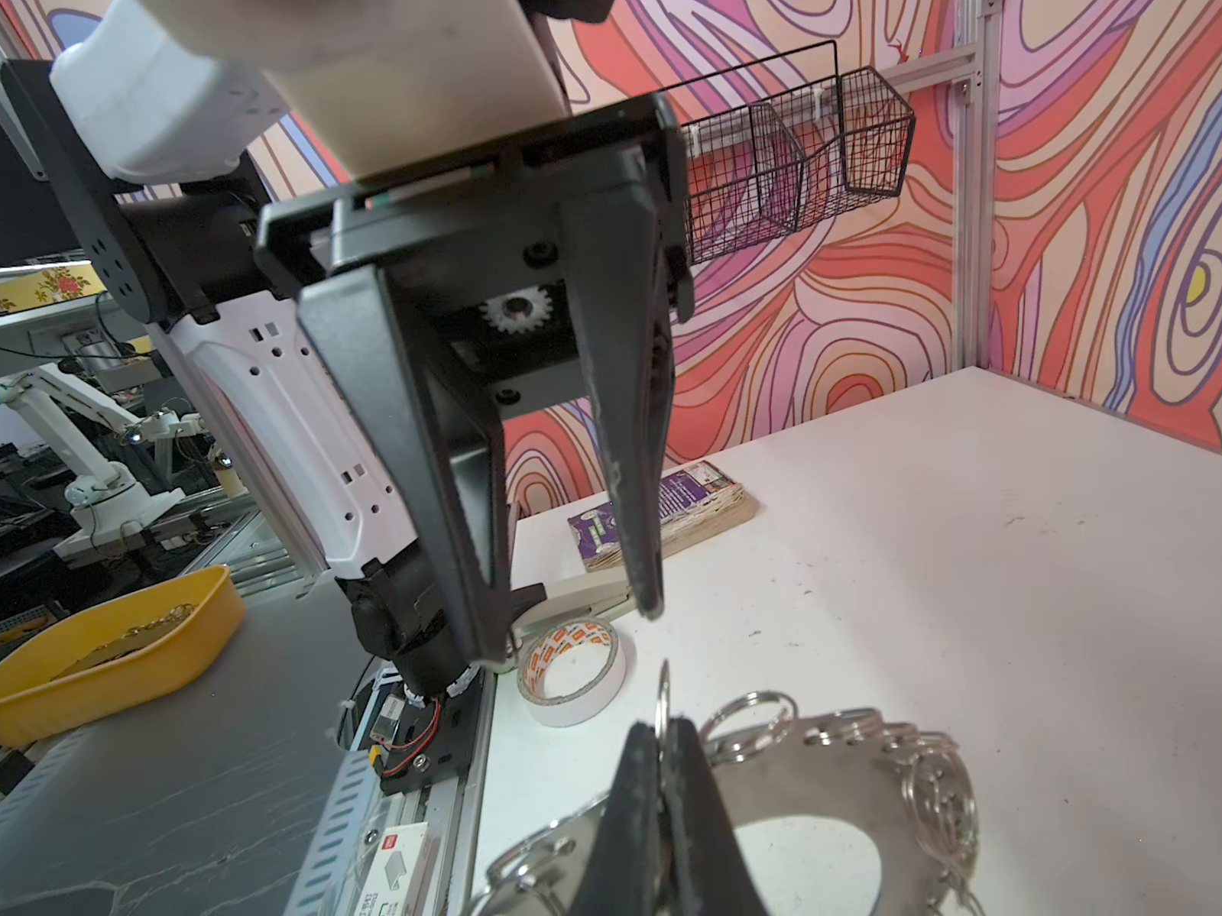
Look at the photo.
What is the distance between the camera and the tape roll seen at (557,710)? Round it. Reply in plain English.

The distance between the lens and the tape roll seen at (557,710) is 41cm.

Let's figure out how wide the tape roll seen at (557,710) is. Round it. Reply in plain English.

Width-wise, the tape roll seen at (557,710) comes in at 9cm.

